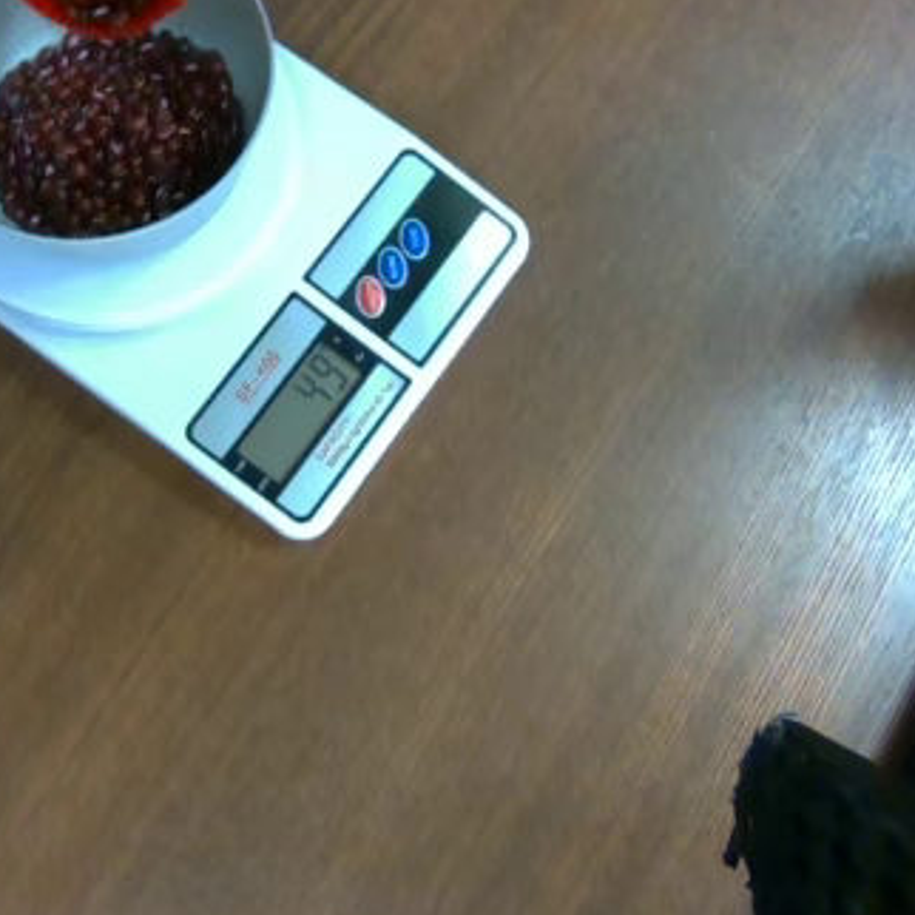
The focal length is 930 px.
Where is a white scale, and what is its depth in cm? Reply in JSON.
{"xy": [277, 365], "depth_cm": 34.1}
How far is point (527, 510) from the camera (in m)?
0.353
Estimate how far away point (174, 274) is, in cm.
32.6
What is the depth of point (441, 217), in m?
0.356
